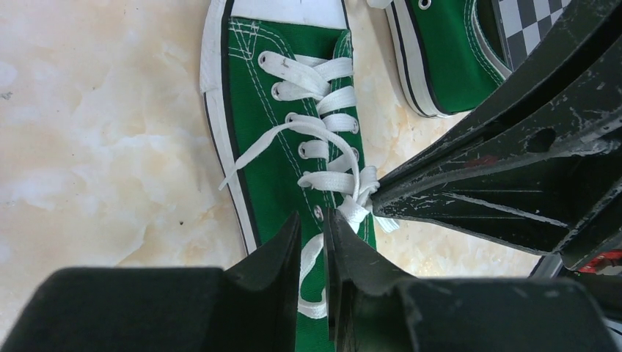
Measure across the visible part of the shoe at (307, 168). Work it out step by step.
Actual span ≈ 8.3 cm
Endpoints: (221, 185), (363, 158)
Apparent span = √((363 − 221)² + (185 − 158)²) = 145 px
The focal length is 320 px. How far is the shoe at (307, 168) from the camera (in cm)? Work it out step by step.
Distance = focal length × actual span ÷ apparent span = 320 × 8.3 ÷ 145 = 18.3 cm
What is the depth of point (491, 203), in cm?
12.9
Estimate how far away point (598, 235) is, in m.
0.111
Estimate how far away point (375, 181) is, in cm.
15.5
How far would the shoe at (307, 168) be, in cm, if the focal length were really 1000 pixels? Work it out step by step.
Distance = focal length × actual span ÷ apparent span = 1000 × 8.3 ÷ 145 = 57.2 cm
